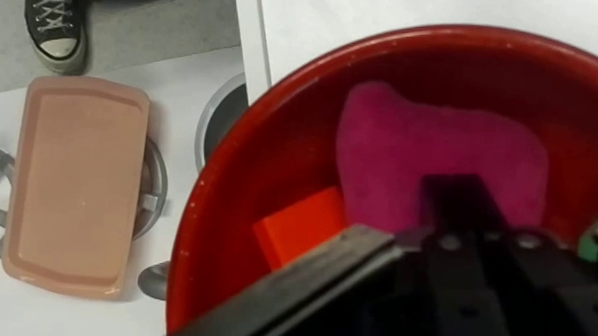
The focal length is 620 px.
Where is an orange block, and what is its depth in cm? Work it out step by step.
Location: (309, 222)
Opposite edges: (261, 248), (343, 207)
Size in the image = sqrt((343 - 261)^2 + (248 - 207)^2) = 92 px
Real size: about 2.9 cm
Depth = focal length * real size / size in the image = 620 * 2.9 / 92 = 19.5 cm
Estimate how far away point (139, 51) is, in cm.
115.8
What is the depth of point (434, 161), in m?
0.187
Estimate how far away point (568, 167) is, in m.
0.194
